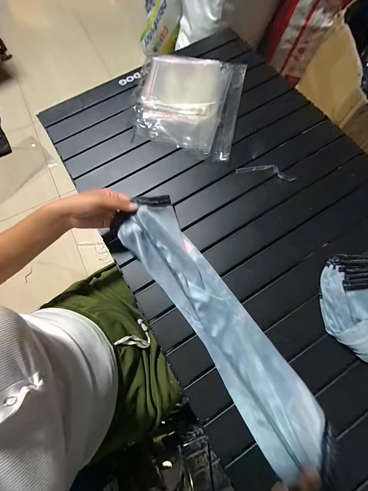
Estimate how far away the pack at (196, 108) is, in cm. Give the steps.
Edge pixels: (135, 94), (237, 114)
Physical size ≈ 25.2 cm
Apparent size = sqrt((237 - 135)^2 + (114 - 94)^2) = 104 px
Focal length ≈ 190 px
Distance from the camera = focal length * physical size / apparent size = 190 * 25.2 / 104 = 46.0 cm
